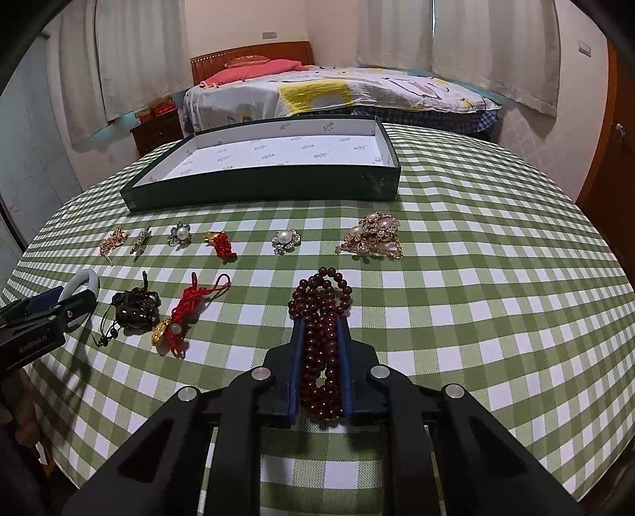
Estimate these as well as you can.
Is a pearl flower brooch visible? Reply YES or NO.
Answer:
YES
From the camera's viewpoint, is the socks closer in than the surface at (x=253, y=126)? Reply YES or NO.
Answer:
not in frame
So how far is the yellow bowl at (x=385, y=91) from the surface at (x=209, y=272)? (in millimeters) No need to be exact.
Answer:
yellow bowl not visible
